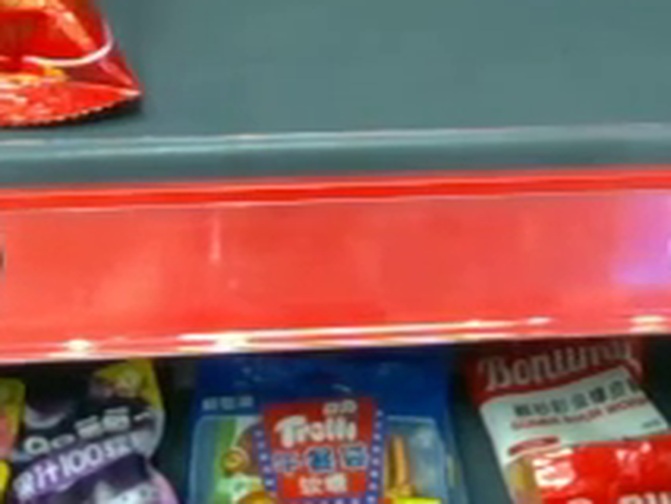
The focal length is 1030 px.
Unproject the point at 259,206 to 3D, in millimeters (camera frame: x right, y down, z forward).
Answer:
(-17, -10, 223)

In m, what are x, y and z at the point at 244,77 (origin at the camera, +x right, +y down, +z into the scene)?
(-0.022, -0.041, 0.243)

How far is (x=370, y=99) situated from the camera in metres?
0.238

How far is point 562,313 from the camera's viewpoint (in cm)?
23.8

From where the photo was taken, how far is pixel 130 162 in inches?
8.76

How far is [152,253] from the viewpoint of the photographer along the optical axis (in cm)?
22.4

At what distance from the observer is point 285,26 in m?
0.260

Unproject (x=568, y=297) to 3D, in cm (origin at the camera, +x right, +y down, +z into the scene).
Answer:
(5.3, 1.1, 23.7)

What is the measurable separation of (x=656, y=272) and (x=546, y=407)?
0.391 m

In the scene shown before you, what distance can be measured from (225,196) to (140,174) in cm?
2.0

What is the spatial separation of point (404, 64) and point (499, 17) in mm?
34

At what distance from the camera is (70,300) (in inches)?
8.88

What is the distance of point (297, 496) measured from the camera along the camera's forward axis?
1.848 feet

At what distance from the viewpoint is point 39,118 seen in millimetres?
225

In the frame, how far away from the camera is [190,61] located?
0.247 m
